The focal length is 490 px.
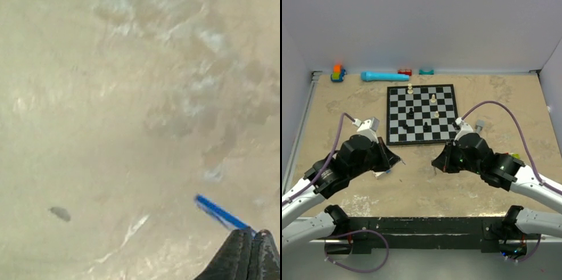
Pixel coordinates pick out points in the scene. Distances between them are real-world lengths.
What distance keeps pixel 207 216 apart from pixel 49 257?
11.3 cm

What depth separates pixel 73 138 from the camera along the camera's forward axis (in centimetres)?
33.7

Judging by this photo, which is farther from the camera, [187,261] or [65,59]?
[187,261]

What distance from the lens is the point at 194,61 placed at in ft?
1.219

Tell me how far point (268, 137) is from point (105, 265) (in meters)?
0.161

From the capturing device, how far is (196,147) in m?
0.368

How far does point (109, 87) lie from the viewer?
34.8cm

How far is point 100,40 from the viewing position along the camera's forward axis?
34.7cm

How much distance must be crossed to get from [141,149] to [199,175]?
0.049 m

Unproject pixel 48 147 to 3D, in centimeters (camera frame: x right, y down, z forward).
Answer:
(-5.4, 0.5, 33.2)

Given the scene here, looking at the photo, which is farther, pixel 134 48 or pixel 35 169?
pixel 134 48

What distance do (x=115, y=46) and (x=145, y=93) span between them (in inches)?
1.46

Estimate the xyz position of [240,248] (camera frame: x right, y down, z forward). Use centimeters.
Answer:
(2.5, 2.8, 12.2)

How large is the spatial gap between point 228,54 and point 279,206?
0.131 meters

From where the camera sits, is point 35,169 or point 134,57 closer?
point 35,169

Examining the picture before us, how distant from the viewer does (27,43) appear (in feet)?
1.088

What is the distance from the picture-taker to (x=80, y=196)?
0.337 m

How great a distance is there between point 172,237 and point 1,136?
0.129m

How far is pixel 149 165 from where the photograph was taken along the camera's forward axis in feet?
1.164

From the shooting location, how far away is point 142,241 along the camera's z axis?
0.350m

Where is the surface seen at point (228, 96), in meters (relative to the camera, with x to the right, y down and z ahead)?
(0.068, -0.034, 0.380)
